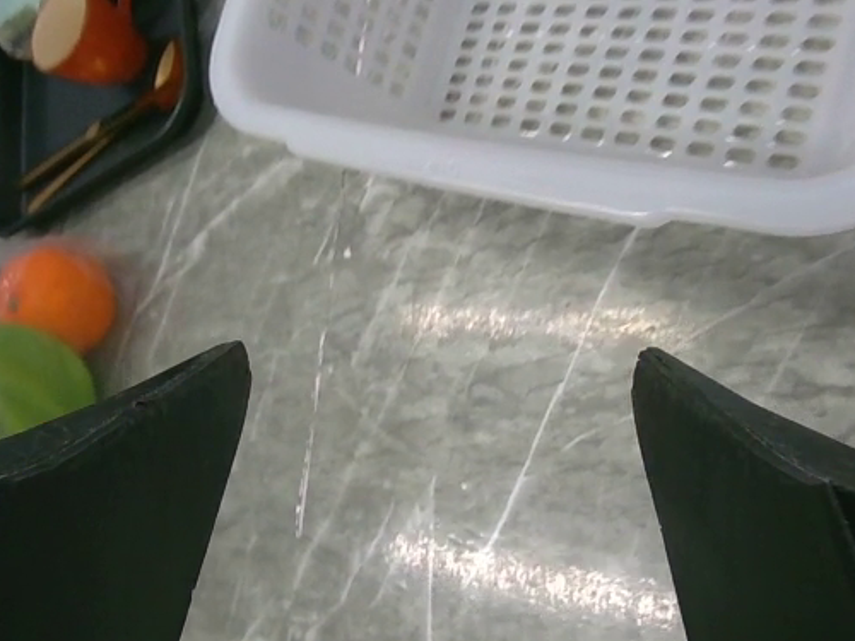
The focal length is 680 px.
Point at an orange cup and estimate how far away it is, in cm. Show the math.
Pixel: (88, 43)
Endpoints: (31, 48), (131, 19)
Apparent size = sqrt((131 - 31)^2 + (48 - 19)^2) = 104 px
Actual size: about 7.1 cm
Distance = focal length * actual size / apparent size = 680 * 7.1 / 104 = 46.4 cm
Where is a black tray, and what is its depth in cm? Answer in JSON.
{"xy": [38, 113], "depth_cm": 55.4}
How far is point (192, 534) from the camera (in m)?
0.122
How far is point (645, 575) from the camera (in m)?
0.258
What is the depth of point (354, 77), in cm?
31.5
